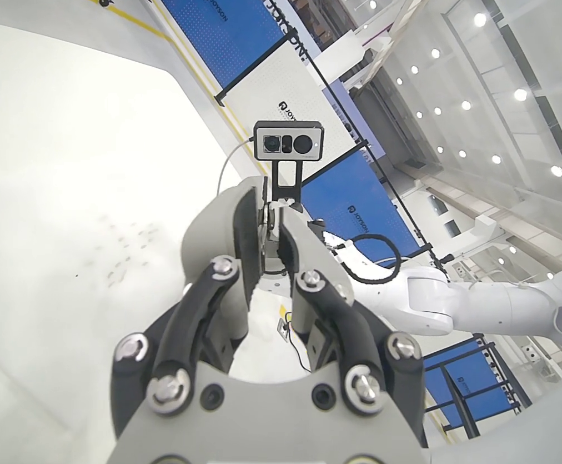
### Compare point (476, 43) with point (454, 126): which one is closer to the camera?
point (476, 43)

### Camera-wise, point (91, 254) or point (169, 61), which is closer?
point (91, 254)

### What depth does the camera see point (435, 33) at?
4.87 m

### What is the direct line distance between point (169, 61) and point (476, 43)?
5.25 m

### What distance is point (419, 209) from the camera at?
6.77 m

